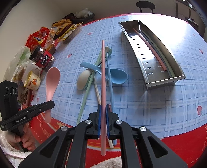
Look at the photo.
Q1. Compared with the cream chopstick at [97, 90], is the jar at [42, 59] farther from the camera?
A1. Yes.

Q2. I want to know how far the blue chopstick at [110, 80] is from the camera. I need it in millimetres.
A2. 175 millimetres.

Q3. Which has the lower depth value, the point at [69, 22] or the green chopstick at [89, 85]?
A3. The green chopstick at [89, 85].

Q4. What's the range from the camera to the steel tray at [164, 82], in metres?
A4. 0.110 metres.

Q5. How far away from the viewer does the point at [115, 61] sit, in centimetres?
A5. 21.7 centimetres.

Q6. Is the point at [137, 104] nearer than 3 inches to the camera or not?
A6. No.

